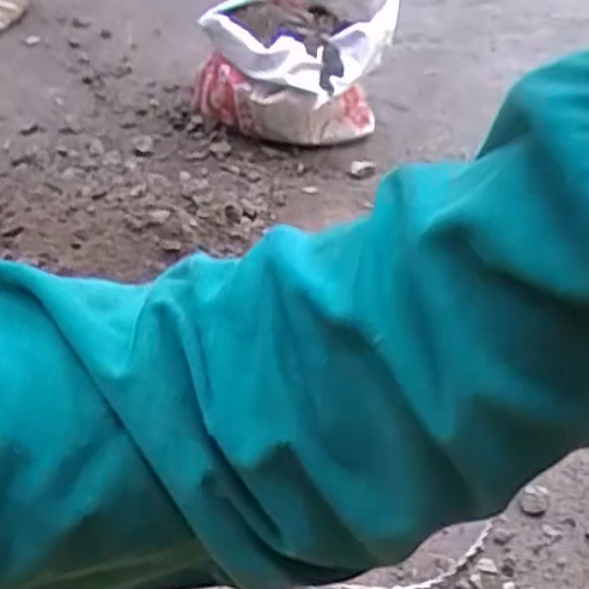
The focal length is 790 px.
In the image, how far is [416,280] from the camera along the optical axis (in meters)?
0.17

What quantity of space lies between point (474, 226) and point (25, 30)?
2136mm

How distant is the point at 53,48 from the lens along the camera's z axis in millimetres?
2033

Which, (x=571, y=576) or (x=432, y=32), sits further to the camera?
(x=432, y=32)

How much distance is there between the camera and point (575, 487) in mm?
974

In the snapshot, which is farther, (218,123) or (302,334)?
(218,123)

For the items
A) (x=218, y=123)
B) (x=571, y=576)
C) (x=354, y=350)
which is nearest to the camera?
(x=354, y=350)

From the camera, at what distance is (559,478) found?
98.6cm

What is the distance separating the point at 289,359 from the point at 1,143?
152.0 centimetres

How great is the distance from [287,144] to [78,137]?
415 mm

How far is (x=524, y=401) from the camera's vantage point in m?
0.16

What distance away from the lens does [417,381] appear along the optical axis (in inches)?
6.64

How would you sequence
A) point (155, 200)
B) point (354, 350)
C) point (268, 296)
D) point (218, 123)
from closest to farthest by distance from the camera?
point (354, 350), point (268, 296), point (155, 200), point (218, 123)

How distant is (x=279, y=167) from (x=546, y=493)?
850mm

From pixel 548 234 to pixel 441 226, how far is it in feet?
0.08

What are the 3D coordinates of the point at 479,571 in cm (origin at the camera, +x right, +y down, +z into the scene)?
(21.2, 31.8, 87.9)

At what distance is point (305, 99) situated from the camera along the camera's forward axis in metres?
1.50

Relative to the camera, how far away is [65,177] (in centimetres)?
144.4

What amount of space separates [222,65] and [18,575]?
145.4 cm

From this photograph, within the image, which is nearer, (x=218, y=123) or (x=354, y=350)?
(x=354, y=350)

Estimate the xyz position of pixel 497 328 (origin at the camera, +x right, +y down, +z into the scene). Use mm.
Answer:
(40, 7, 154)

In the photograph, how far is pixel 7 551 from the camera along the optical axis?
0.20m

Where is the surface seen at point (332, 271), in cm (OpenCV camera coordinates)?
(0.9, -0.6, 19.1)
